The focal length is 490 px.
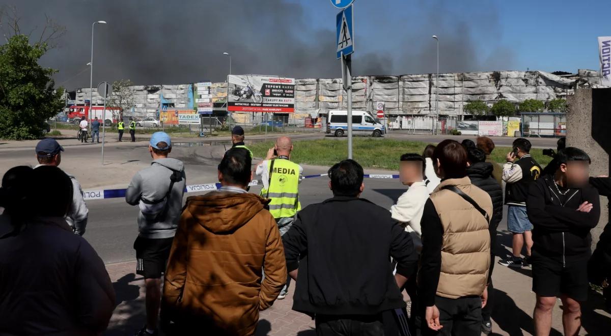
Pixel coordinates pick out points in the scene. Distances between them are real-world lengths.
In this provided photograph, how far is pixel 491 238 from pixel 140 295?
12.4 feet

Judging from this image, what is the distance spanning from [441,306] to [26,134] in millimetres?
35142

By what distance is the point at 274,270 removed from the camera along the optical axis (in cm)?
278

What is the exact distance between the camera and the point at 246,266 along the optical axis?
8.90 ft

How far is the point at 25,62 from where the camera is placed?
3222 centimetres

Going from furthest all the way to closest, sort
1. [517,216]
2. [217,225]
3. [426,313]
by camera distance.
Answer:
[517,216] > [426,313] > [217,225]

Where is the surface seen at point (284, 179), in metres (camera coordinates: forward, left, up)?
(5.38, 0.23, -0.13)

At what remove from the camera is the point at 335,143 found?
3203 cm

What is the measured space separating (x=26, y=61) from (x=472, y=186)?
3545 cm

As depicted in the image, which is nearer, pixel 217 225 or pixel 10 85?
pixel 217 225

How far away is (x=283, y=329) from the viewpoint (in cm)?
461

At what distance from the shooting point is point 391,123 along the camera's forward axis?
59.5m

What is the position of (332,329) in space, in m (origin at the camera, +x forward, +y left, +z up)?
(2.77, -0.15, -0.91)

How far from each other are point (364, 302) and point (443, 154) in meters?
1.21

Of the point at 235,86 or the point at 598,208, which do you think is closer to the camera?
the point at 598,208

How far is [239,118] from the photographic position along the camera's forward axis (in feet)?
226

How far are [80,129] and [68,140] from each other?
243 cm

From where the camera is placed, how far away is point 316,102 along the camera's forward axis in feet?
242

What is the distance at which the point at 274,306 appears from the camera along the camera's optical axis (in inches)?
206

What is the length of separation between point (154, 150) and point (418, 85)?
6626cm

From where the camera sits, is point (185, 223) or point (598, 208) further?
point (598, 208)

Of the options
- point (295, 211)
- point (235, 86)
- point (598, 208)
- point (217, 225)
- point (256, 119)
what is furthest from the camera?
point (256, 119)

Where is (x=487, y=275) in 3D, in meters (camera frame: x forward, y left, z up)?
(3.63, -1.34, -0.79)
